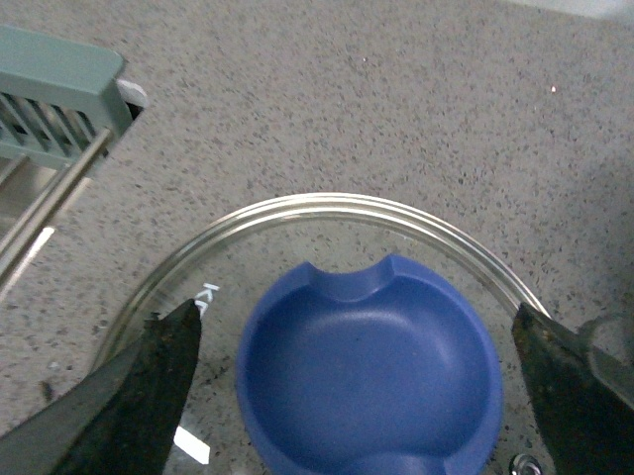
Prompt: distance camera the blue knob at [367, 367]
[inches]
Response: 3.8 inches

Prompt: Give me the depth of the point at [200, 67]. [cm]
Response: 23.2 centimeters

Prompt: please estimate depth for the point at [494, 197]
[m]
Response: 0.191 meters

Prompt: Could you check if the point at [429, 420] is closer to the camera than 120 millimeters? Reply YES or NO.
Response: YES

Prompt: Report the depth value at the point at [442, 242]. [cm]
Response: 17.2 centimeters

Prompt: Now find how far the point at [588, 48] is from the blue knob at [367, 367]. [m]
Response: 0.293 meters

